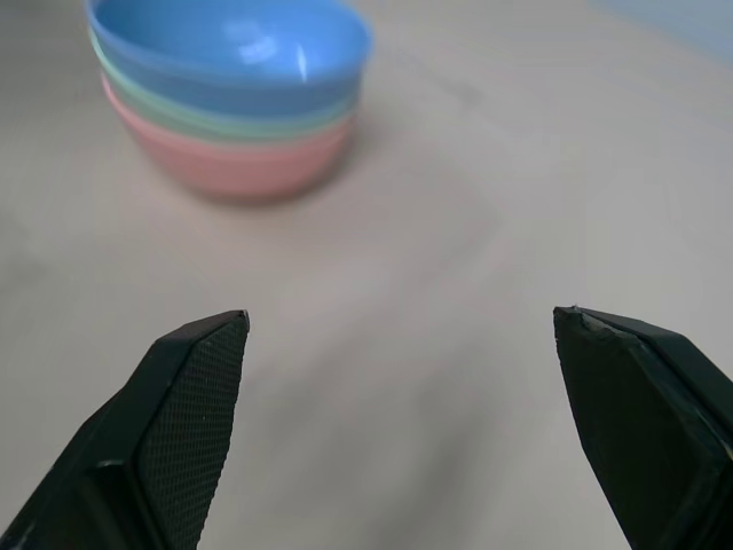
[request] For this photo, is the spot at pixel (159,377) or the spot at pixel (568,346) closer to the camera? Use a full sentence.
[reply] Checking the spot at pixel (159,377) against the spot at pixel (568,346), the one with less depth is the spot at pixel (159,377).
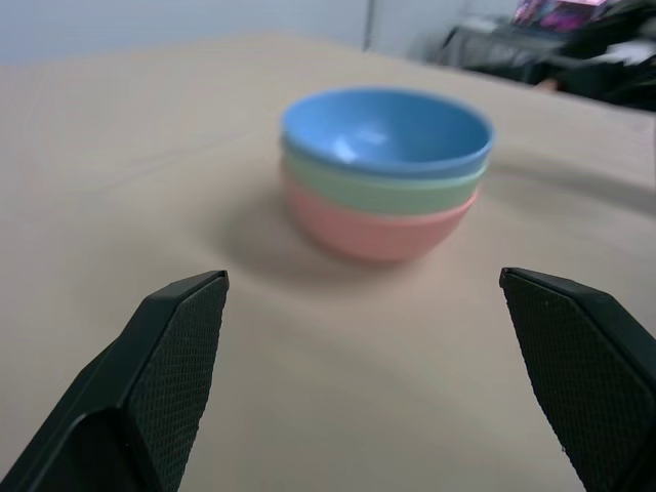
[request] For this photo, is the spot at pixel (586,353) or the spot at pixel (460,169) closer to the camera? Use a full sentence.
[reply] Checking the spot at pixel (586,353) against the spot at pixel (460,169), the one with less depth is the spot at pixel (586,353).
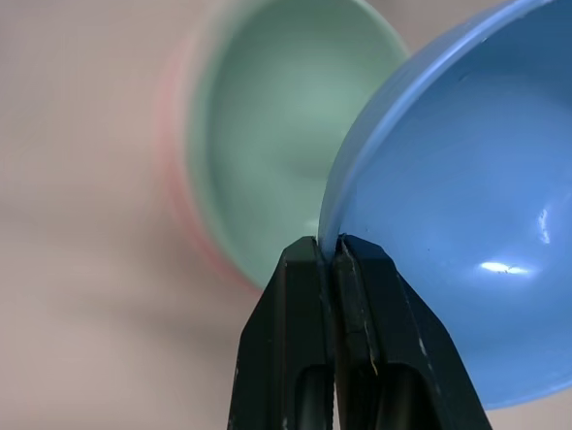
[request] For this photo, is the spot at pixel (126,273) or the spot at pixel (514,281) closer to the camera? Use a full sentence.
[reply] Checking the spot at pixel (126,273) against the spot at pixel (514,281), the one with less depth is the spot at pixel (514,281).
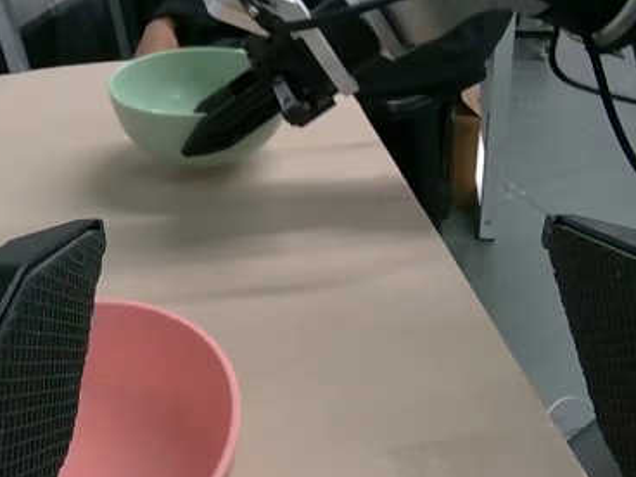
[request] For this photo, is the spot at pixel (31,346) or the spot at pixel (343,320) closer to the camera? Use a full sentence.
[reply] Checking the spot at pixel (31,346) against the spot at pixel (343,320), the one with less depth is the spot at pixel (31,346).
